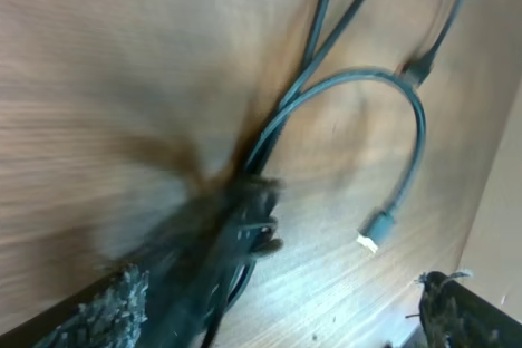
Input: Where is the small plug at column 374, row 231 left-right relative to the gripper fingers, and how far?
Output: It's 91 mm right.
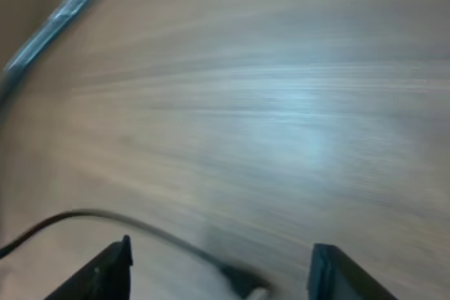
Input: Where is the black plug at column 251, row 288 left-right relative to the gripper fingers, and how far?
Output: It's 19 mm right.
